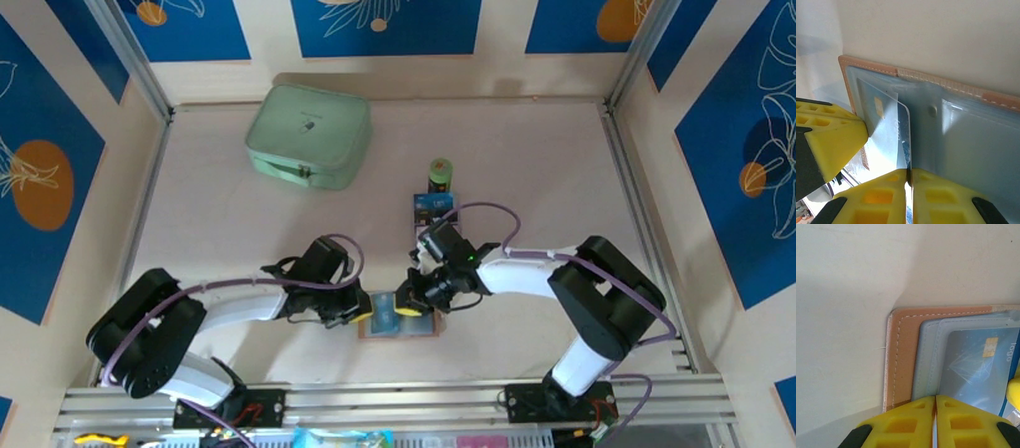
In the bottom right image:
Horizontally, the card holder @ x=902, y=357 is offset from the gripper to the left.
